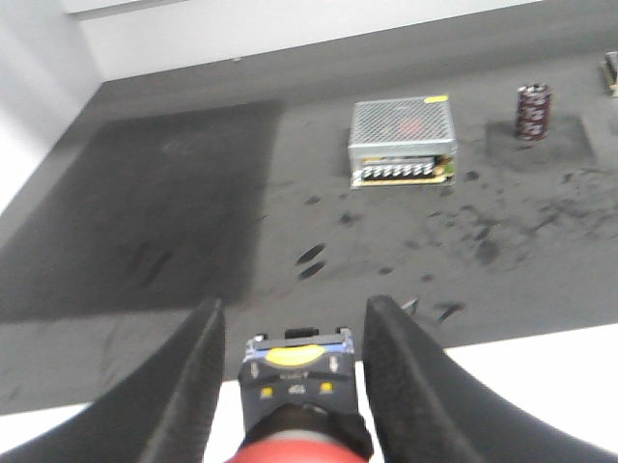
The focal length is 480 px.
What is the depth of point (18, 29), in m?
0.675
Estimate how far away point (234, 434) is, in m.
0.269
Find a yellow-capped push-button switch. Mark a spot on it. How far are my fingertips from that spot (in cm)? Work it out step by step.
Where the fingertips would meet: pixel (296, 330), depth ≈ 12.0 cm
Yellow-capped push-button switch: pixel (299, 356), depth ≈ 11.6 cm
Ahead = object depth − fingertip depth = 11.6 − 12.0 = -0.4 cm
Right of the fingertips ≈ 0.1 cm
Down from the fingertips ≈ 0.5 cm
Straight-line distance = √(ahead² + right² + down²) = √((-0.4)² + 0.1² + 0.5²) = 0.6 cm
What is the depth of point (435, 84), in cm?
66.3
